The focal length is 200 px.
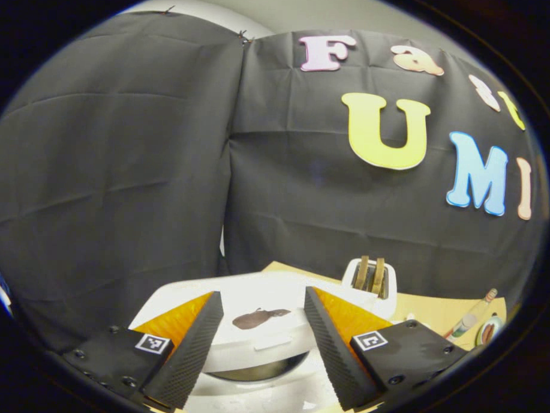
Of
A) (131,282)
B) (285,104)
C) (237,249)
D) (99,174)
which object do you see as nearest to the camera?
(99,174)

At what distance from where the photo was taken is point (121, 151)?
1.219 feet

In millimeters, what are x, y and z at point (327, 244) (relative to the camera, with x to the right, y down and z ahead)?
(174, 140, 600)

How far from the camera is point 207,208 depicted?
660 millimetres

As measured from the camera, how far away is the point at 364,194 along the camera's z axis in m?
0.530

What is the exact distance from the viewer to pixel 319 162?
59.1 centimetres

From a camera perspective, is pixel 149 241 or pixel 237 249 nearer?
pixel 149 241

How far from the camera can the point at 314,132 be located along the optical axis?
58.6cm

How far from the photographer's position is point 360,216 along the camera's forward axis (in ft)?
1.773

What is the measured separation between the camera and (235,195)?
0.747 meters

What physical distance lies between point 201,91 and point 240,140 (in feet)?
0.902

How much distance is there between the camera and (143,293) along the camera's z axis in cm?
46.4

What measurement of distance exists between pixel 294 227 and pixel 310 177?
19.9 cm

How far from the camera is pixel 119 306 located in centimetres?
38.1

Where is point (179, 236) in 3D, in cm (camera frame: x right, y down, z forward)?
(-31.9, 11.3, 57.6)

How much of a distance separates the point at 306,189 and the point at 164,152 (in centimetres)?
46.8

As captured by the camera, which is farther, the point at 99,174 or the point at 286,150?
the point at 286,150

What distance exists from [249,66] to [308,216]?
2.523 feet

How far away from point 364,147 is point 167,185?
1.988 ft

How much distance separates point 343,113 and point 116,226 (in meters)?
0.787

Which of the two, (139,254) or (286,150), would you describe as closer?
(139,254)

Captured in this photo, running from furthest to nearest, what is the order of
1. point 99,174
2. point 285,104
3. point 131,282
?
point 285,104 → point 131,282 → point 99,174

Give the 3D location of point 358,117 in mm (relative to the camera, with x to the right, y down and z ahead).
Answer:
(263, -307, 492)
